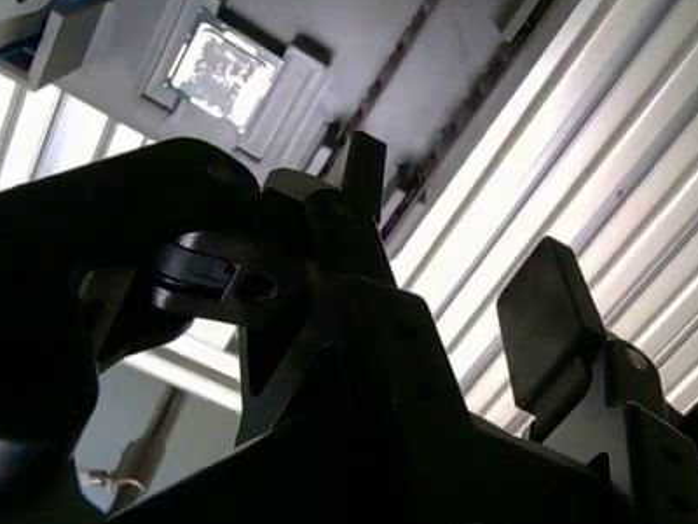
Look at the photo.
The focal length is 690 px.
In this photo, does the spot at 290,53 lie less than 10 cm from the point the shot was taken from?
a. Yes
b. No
b
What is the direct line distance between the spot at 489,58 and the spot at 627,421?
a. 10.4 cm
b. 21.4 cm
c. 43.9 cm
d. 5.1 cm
b
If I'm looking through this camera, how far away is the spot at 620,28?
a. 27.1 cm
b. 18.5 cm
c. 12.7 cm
a
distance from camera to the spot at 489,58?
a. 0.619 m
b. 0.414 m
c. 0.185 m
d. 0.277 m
d
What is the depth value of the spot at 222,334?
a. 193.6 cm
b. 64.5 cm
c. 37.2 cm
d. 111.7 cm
c
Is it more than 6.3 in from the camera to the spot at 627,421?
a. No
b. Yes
a
